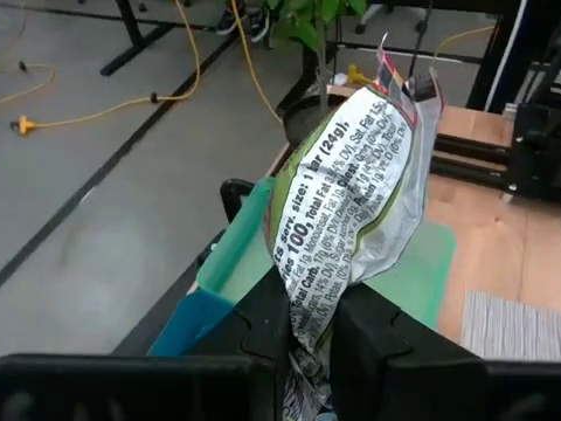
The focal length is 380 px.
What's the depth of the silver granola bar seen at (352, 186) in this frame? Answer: about 8.5 cm
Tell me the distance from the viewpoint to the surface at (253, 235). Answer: about 53.5 cm
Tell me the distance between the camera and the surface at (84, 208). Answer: about 179.5 cm
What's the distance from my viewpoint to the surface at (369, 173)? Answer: about 8.7 cm
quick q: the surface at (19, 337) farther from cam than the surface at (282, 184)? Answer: yes
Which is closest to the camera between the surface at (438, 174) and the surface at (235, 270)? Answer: the surface at (235, 270)
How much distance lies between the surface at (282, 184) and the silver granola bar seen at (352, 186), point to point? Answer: about 1.6 cm
